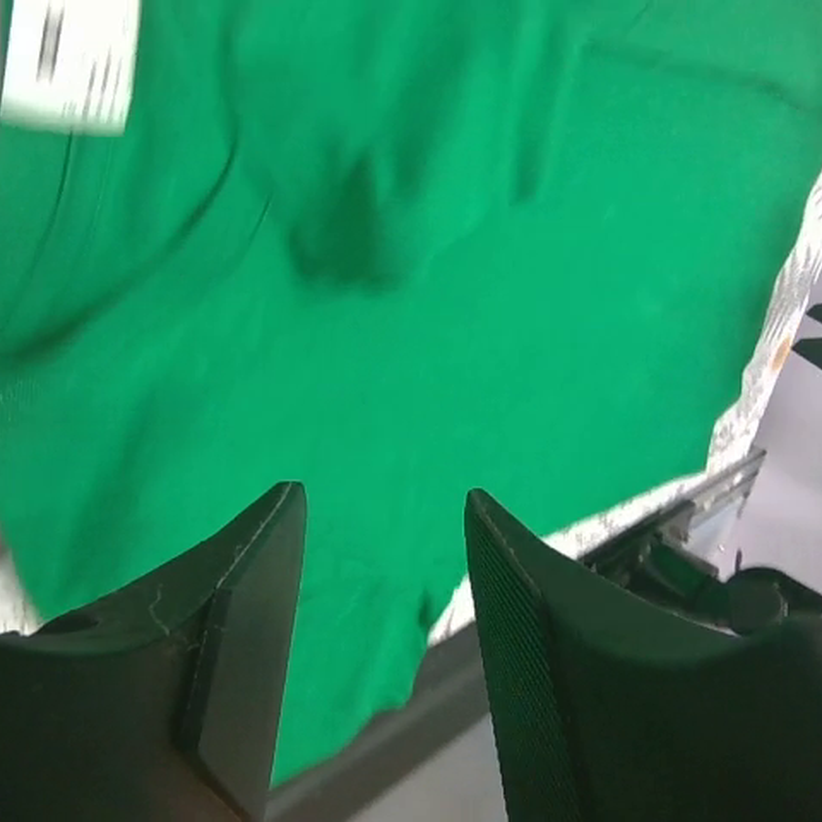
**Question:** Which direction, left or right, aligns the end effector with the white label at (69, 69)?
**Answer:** Left.

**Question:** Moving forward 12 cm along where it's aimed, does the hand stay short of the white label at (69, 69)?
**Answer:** no

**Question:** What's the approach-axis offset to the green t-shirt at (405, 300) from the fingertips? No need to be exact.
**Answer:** That'd be 0.12 m.

